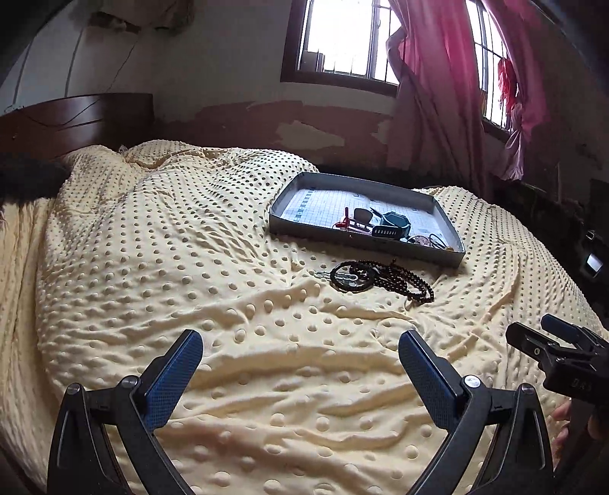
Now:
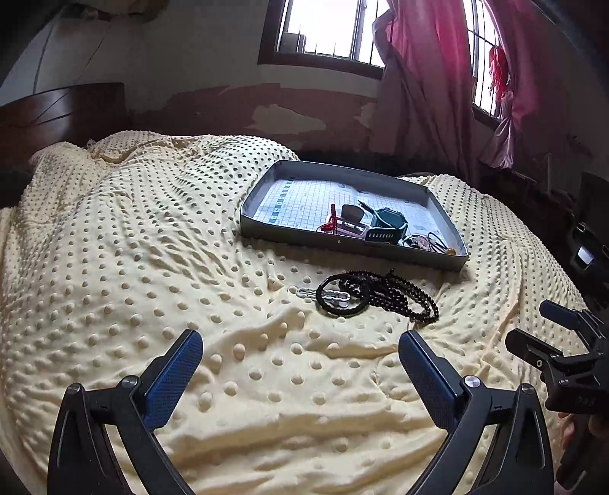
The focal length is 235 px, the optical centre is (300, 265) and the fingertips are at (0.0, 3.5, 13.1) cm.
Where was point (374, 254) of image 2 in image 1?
[381, 250]
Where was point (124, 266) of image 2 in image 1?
[174, 245]
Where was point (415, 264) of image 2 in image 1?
[417, 259]
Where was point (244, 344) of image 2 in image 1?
[272, 301]
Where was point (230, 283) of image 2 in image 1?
[261, 263]
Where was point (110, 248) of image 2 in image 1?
[160, 232]
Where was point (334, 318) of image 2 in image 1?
[344, 292]
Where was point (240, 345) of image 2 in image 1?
[269, 301]
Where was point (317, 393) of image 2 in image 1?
[327, 338]
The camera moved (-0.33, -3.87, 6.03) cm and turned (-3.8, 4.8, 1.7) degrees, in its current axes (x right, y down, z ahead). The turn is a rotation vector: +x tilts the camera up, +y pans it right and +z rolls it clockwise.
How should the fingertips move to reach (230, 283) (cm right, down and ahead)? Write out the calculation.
Same point in image 1: (261, 263)
Lens distortion: small
With the camera's turn undone = (261, 263) rotated by (3.8, -4.8, -1.7) degrees = (240, 249)
Disparity in y = 249 - 283 = -34 px
Pixels from centre = 249 - 265 = -16 px
Depth = (focal length · move down - pixels from centre · move ahead) / disparity = (235 · (-3.87) - (-16) · 6.03) / (-34) = (-909.45 - (-96.48)) / (-34) = -812.97 / (-34) = 23.9 cm
Right of the camera ≈ -7.4 cm
Down from the camera ≈ 1.9 cm
From the fingertips = (right, down, depth) - fingertips = (-7.4, 1.9, 23.9) - (0.0, 3.5, 13.1) = (-7.4, -1.6, 10.8) cm
If I closed now, would that point be between the fingertips? no
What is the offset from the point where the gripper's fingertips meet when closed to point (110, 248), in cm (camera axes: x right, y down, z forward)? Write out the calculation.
Same point in image 1: (160, 232)
Lens distortion: large, but it has little effect on this depth
With the camera's turn undone = (160, 232) rotated by (3.8, -4.8, -1.7) degrees = (129, 218)
Disparity in y = 218 - 248 = -30 px
Pixels from centre = 218 - 265 = -47 px
Depth = (focal length · move down - pixels from centre · move ahead) / disparity = (235 · (-3.87) - (-47) · 6.03) / (-30) = (-909.45 - (-283.41)) / (-30) = -626.04 / (-30) = 20.9 cm
Right of the camera ≈ -22.5 cm
Down from the camera ≈ -2.0 cm
From the fingertips = (right, down, depth) - fingertips = (-22.5, -2.0, 20.9) - (0.0, 3.5, 13.1) = (-22.5, -5.5, 7.8) cm
If I closed now, would that point be between the fingertips? no
